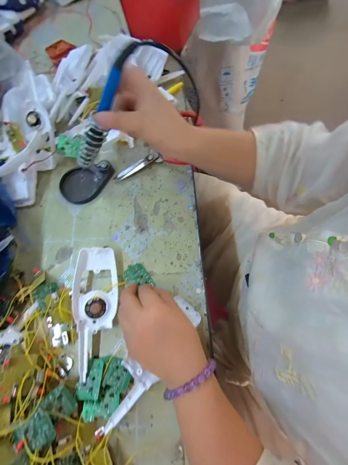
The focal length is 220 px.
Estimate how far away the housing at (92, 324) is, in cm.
30.6
